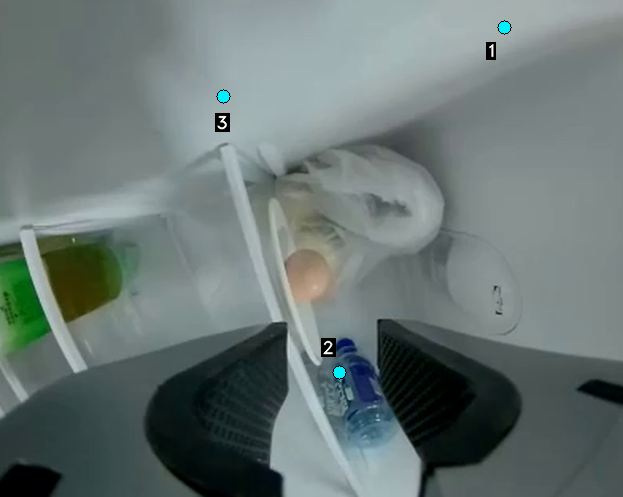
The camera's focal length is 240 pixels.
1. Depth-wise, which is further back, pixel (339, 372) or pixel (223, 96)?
pixel (339, 372)
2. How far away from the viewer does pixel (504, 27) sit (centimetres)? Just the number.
5.4
